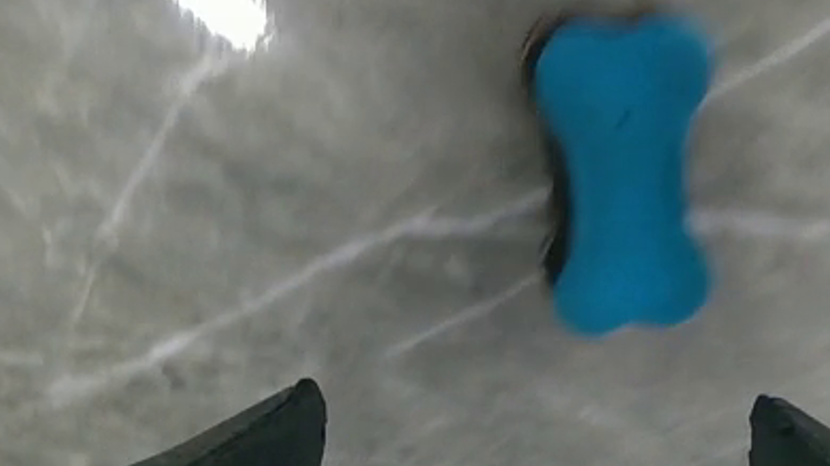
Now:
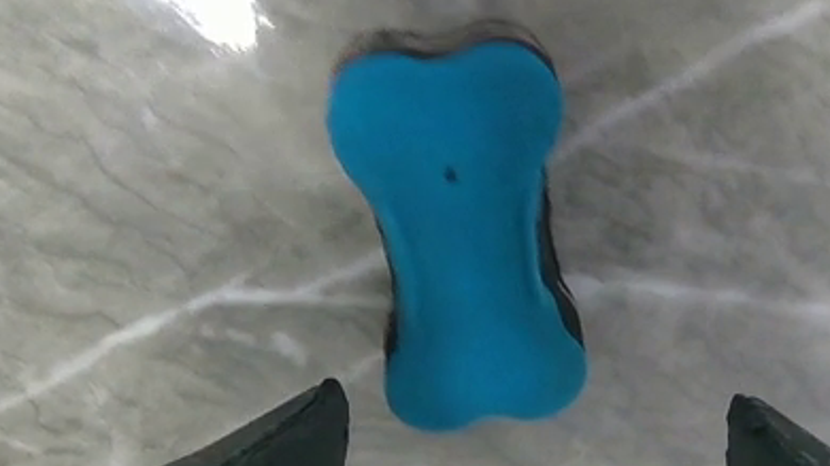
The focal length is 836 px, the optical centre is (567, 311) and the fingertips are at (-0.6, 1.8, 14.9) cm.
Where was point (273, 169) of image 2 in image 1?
[465, 122]
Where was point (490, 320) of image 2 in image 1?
[641, 241]
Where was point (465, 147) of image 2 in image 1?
[635, 102]
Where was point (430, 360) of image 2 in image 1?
[590, 275]
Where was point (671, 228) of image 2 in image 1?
[772, 173]
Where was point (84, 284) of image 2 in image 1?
[303, 215]
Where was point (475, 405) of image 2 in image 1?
[621, 313]
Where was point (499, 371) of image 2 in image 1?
[642, 285]
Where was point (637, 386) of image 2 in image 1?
[734, 308]
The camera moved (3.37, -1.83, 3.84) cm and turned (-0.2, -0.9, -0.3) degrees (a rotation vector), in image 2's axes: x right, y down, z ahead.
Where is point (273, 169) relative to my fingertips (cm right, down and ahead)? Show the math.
Match in image 1: (465, 122)
Lens distortion: small
Without the rotation = (465, 122) rotated by (0.2, 0.9, 0.3) degrees = (479, 119)
Disparity in x = 479 - 273 = 206 px
Pixels from centre = 479 - 567 = -88 px
Depth = (focal length * move right - pixels from centre * move ahead) / disparity = (836 * 3.37 - (-88) * 3.84) / 206 = (2817.32 - (-337.92)) / 206 = 3155.24 / 206 = 15.3 cm
Right of the camera = (x - centre x) * depth / focal length = (273 - 567) * 15.3 / 836 = -5.4 cm
Down from the camera = (y - centre y) * depth / focal length = (169 - 311) * 15.3 / 836 = -2.6 cm
Offset = (right, down, depth) - fingertips = (-5.4, -2.6, 15.3) - (-0.6, 1.8, 14.9) = (-4.8, -4.4, 0.4) cm
If I closed now, would that point be between the fingertips? no
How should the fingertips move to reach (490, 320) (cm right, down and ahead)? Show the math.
Match in image 1: (641, 241)
Lens distortion: small
Without the rotation = (641, 241) rotated by (0.2, 0.9, 0.3) degrees = (655, 238)
Disparity in x = 655 - 490 = 165 px
Pixels from centre = 655 - 567 = 88 px
Depth = (focal length * move right - pixels from centre * move ahead) / disparity = (836 * 3.37 - 88 * 3.84) / 165 = (2817.32 - 337.92) / 165 = 2479.4 / 165 = 15.0 cm
Right of the camera = (x - centre x) * depth / focal length = (490 - 567) * 15.0 / 836 = -1.4 cm
Down from the camera = (y - centre y) * depth / focal length = (320 - 311) * 15.0 / 836 = 0.2 cm
Offset = (right, down, depth) - fingertips = (-1.4, 0.2, 15.0) - (-0.6, 1.8, 14.9) = (-0.8, -1.6, 0.1) cm
If I closed now, would that point be between the fingertips? maybe
